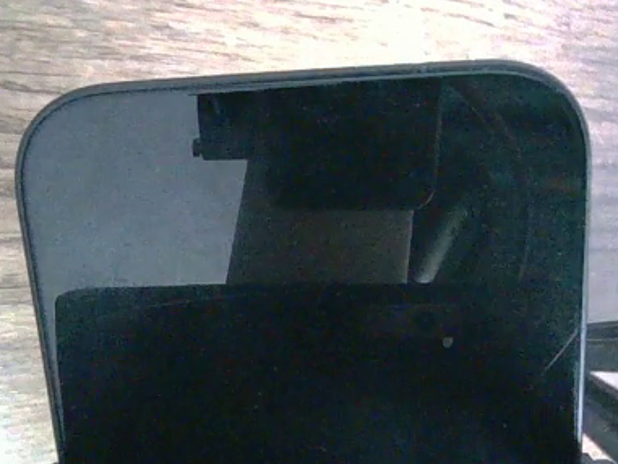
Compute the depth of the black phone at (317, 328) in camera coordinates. 8.4 cm
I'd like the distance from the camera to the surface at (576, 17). 26.6 cm
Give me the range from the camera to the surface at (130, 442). 8.6 cm
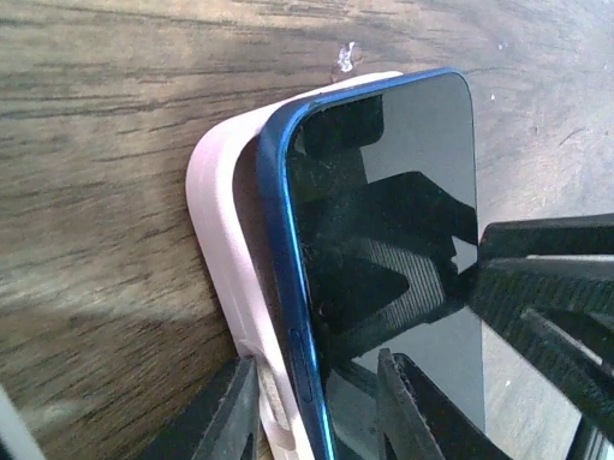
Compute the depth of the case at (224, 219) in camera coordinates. 8.1 cm
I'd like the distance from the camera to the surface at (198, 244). 9.1 cm
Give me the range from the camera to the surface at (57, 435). 7.4 cm
